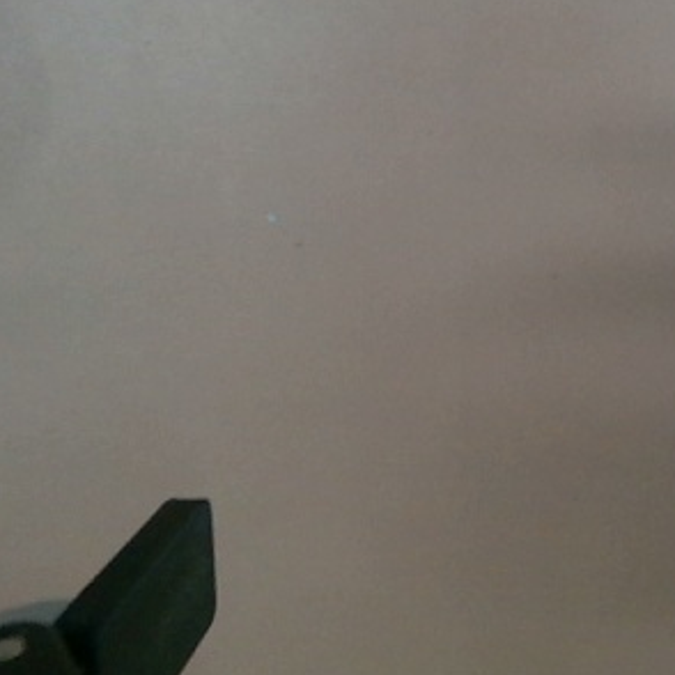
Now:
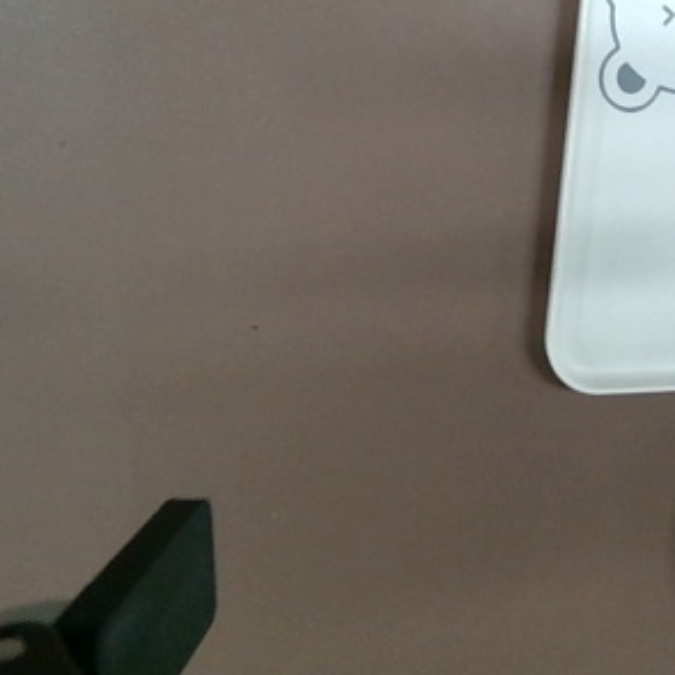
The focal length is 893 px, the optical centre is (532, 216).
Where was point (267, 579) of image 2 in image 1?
[554, 481]
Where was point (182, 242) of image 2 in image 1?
[506, 210]
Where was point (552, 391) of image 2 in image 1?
out of view
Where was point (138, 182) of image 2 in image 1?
[478, 164]
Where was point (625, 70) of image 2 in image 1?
out of view
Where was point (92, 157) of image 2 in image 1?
[448, 145]
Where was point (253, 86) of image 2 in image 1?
[562, 93]
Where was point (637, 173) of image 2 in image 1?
out of view
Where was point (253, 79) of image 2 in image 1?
[562, 88]
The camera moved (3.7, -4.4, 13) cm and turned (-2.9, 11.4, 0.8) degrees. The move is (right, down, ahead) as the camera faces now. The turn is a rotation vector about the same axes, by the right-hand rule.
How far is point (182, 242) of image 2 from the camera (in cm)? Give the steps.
Same point in image 1: (506, 210)
Lens distortion: small
Without the rotation = (506, 210) rotated by (2.9, -11.4, -0.8) degrees = (324, 165)
Parallax in x = 324 - 182 = 142 px
Pixels from centre = 324 - 532 = -208 px
Depth = (focal length * move right - pixels from centre * move ahead) / parallax = (893 * 3.7 - (-208) * 13) / 142 = (3304.1 - (-2704)) / 142 = 6008.1 / 142 = 42.3 cm
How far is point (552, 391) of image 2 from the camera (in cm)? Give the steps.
Same point in image 1: out of view, so can't triangulate
Depth by eye ~ 49.4 cm
